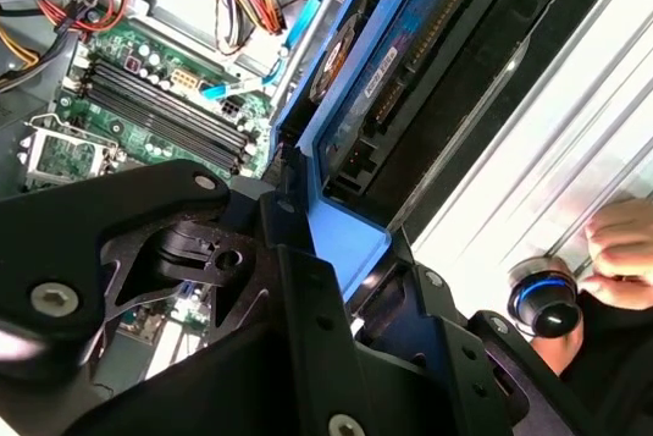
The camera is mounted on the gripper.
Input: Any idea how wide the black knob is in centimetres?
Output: From the image, the width of the black knob is estimated at 6.3 cm.
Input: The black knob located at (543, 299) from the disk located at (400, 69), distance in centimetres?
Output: As the crow flies, the black knob to the disk is 39.1 cm.
